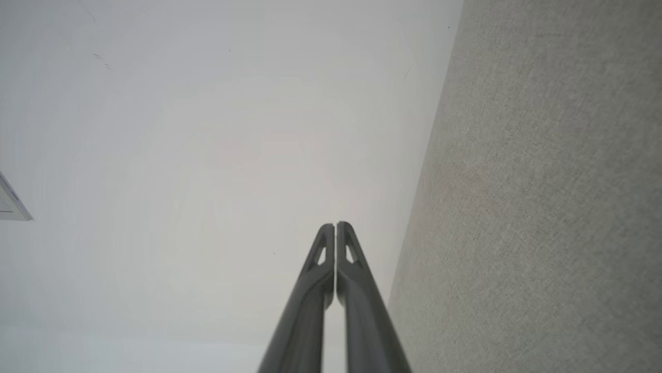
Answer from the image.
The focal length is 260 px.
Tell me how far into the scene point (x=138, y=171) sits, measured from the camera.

432 millimetres

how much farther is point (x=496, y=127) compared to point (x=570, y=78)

65 millimetres

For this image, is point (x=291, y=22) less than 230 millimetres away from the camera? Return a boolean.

False

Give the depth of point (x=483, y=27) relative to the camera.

229 millimetres

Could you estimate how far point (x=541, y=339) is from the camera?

158 millimetres

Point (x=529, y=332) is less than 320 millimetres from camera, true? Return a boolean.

True

